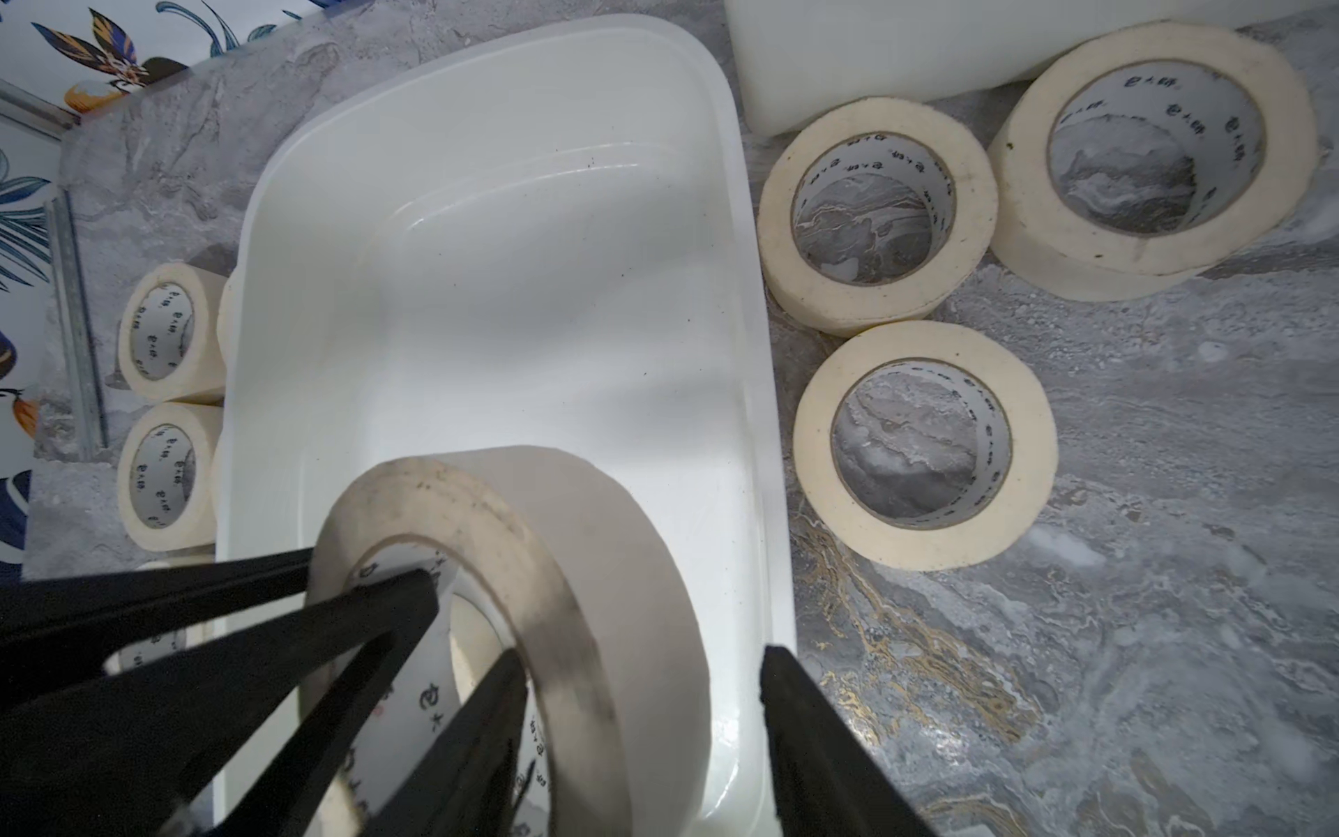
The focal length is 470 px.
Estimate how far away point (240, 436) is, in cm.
30.1
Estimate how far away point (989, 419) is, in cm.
24.1
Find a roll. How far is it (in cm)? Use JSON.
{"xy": [881, 141], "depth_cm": 25.9}
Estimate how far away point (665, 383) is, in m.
0.309
